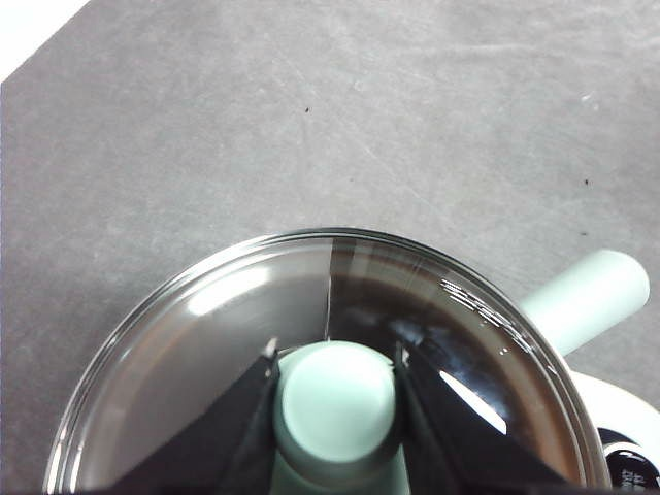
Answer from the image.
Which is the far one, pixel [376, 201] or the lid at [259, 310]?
pixel [376, 201]
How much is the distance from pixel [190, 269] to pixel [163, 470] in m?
0.099
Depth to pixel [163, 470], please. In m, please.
0.072
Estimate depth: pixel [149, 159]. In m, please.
0.392
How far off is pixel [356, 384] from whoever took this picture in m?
0.104
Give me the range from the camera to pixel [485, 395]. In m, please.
0.157
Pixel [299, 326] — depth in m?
0.177
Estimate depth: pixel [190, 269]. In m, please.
0.164
